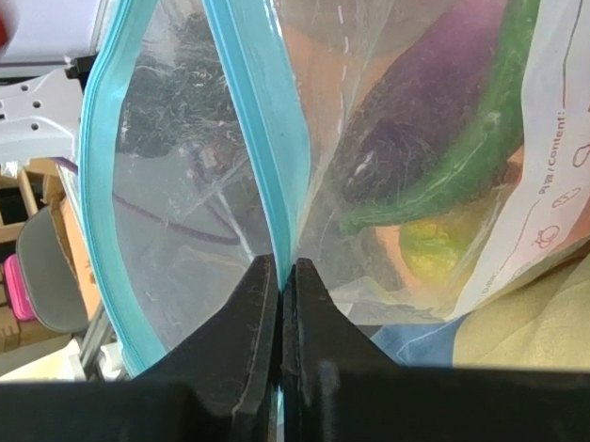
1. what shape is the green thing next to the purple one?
It's long, thin and curved.
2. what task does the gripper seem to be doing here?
It seems to be gripping the edge of a clear zip bag, probably to open or close it.
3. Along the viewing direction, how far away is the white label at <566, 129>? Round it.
18 centimeters
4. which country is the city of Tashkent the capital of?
Tashkent is the capital of Uzbekistan.
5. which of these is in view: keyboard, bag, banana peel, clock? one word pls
Bag
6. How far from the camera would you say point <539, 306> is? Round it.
25 centimeters
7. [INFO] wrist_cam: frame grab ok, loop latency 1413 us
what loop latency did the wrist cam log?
The logged loop latency was 1413 us.
